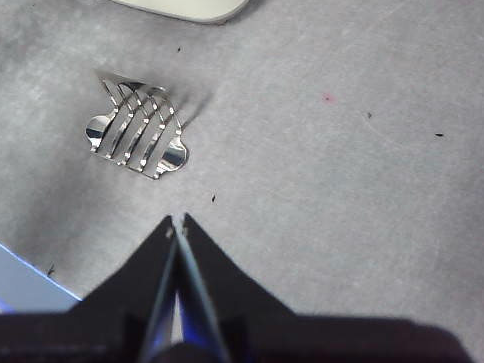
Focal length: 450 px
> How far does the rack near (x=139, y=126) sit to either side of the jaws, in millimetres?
The arm's lateral step to align the jaws with the rack near (x=139, y=126) is 38 millimetres to the left.
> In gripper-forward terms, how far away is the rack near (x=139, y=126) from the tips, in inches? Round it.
Ignoring sideways offset, the rack near (x=139, y=126) is ahead of the fingertips along the gripper's axis by 12 inches.
